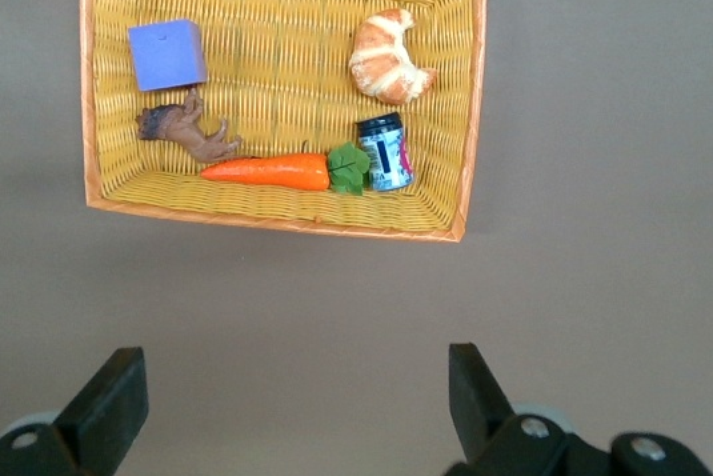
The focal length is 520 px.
(1) how wide the small blue-labelled can is (centimeters)?
Solution: About 3.9 centimetres
(2) How far is it from the carrot at (293,170) over to the croissant at (385,75) (centimeters)?
Solution: About 13.8 centimetres
(3) What's the end-to-end length of the small blue-labelled can (centimeters)?
Solution: About 7.7 centimetres
